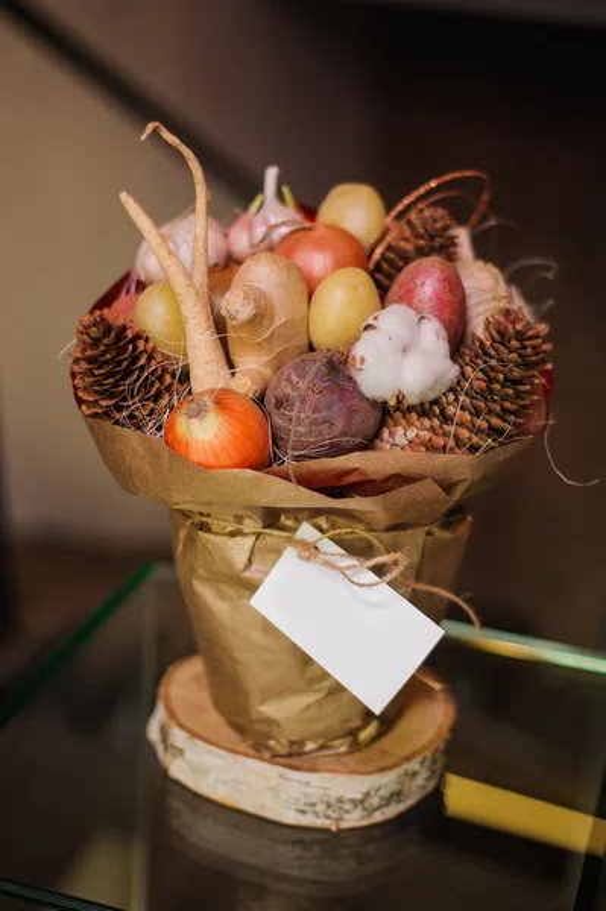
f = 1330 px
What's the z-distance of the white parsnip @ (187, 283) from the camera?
77.7 cm
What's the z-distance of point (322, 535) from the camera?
76.6 cm
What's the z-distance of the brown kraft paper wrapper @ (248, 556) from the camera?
78.6 cm
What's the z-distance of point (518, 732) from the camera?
92.8 cm
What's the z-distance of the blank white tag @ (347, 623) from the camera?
77.5 cm
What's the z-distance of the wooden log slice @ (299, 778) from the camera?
82.3 cm
